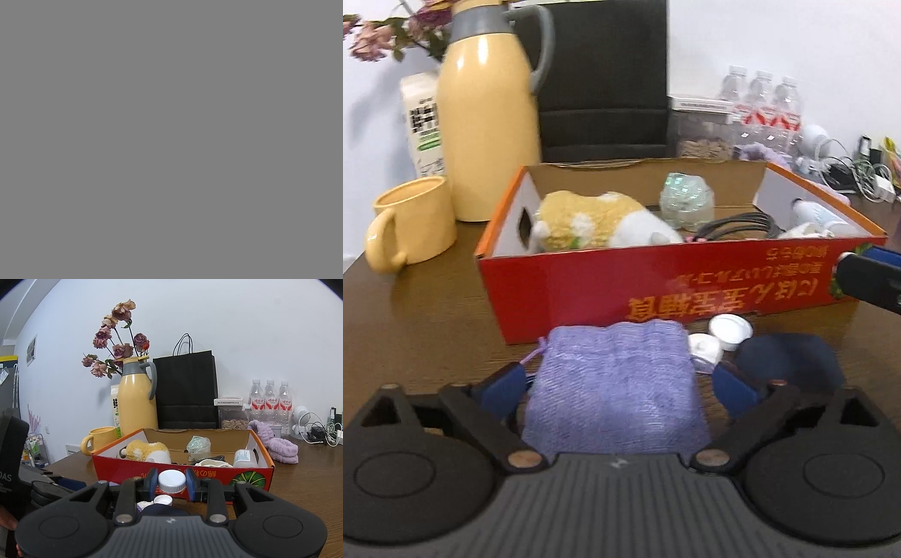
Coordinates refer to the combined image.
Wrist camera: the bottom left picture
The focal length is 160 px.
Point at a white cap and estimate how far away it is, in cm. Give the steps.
Position in the image: (172, 481)
Opposite edges: (158, 482), (185, 482)
Apparent size = 185 - 158 = 27 px
Actual size ≈ 2.1 cm
Distance = focal length · actual size / apparent size = 160 · 2.1 / 27 = 12.4 cm
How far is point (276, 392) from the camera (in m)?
0.527
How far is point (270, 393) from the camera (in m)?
0.533
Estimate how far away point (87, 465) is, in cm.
40.9
